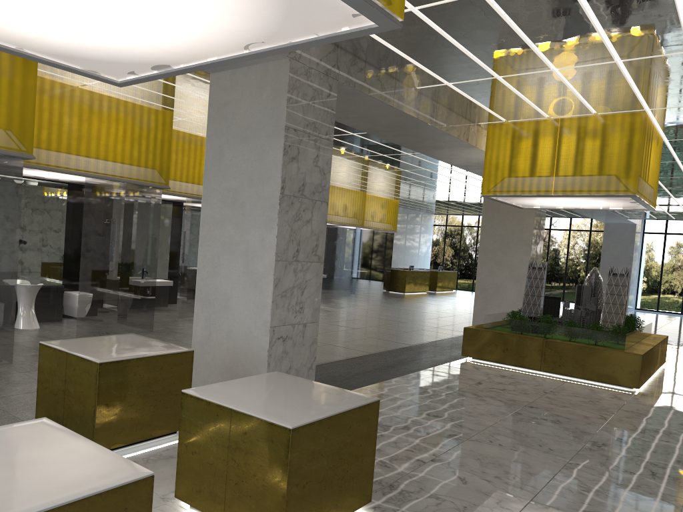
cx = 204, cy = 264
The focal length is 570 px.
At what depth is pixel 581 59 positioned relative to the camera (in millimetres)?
9089

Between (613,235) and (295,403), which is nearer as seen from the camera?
(295,403)

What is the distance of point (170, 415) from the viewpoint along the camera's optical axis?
7271mm

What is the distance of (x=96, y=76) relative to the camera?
18.3ft

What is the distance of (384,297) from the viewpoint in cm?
3226

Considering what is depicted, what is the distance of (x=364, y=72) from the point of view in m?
9.95

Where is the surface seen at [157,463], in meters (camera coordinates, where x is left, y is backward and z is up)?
(0.54, -6.54, -2.29)

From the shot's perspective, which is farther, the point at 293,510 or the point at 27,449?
the point at 293,510

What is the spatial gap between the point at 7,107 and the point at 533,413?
1067 centimetres

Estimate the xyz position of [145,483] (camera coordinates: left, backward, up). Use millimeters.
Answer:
(359, -3468, -1331)

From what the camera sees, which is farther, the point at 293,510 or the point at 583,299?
the point at 583,299

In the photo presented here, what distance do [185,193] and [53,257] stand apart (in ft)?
15.5

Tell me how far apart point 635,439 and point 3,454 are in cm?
963

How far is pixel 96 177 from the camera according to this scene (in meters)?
13.4

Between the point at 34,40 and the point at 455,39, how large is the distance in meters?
6.72

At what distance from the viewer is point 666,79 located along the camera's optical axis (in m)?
9.71

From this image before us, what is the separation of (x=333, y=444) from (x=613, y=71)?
8.72m

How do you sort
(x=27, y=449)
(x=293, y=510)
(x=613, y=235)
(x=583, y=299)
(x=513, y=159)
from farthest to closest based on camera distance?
(x=613, y=235) > (x=583, y=299) > (x=513, y=159) > (x=293, y=510) > (x=27, y=449)

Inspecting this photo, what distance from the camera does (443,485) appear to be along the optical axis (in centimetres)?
652

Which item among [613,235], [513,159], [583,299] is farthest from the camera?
[613,235]

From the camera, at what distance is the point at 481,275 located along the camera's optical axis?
1948 centimetres

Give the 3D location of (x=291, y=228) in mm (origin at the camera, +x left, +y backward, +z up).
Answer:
(-1366, -8760, 559)

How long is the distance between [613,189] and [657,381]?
5084 millimetres
